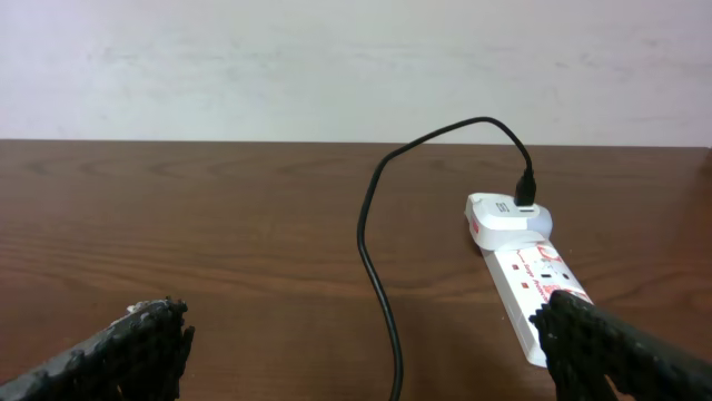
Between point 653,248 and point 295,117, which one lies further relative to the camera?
point 295,117

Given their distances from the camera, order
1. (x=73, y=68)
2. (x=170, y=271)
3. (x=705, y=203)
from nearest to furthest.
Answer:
1. (x=170, y=271)
2. (x=705, y=203)
3. (x=73, y=68)

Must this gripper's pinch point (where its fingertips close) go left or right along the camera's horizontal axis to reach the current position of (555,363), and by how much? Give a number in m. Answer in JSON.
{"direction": "right", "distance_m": 0.046}

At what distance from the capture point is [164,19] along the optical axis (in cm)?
53.2

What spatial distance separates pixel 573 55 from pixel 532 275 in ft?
1.341

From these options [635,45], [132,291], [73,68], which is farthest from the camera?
[73,68]

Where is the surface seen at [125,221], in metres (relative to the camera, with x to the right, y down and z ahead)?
(-0.270, 0.026, 0.426)

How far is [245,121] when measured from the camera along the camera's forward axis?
61.3 cm

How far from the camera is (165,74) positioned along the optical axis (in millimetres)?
572

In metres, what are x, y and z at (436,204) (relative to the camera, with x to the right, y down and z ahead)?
(0.103, 0.007, 0.445)

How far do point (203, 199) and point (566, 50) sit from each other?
566 mm

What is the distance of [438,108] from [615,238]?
0.315 meters

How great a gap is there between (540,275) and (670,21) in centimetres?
48.1

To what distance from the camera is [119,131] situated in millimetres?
626

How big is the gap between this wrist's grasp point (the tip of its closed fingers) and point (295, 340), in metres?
0.208

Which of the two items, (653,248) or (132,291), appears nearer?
(132,291)

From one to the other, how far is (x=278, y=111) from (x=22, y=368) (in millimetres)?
447

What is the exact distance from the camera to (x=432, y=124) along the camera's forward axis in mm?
605

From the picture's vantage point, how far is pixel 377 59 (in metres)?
0.554

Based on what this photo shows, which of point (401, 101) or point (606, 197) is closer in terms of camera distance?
point (606, 197)

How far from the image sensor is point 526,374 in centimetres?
25.4

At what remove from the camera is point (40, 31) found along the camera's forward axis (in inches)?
21.41

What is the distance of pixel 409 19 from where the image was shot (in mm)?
523

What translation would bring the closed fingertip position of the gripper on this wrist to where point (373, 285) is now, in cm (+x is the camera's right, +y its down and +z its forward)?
(1.9, 4.4, 23.6)

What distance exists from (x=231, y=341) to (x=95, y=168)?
42.7 cm

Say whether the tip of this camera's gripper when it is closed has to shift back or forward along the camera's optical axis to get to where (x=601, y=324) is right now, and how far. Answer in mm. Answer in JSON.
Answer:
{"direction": "back", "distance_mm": 24}

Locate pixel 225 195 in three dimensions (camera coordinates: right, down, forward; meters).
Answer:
(-0.167, -0.004, 0.472)
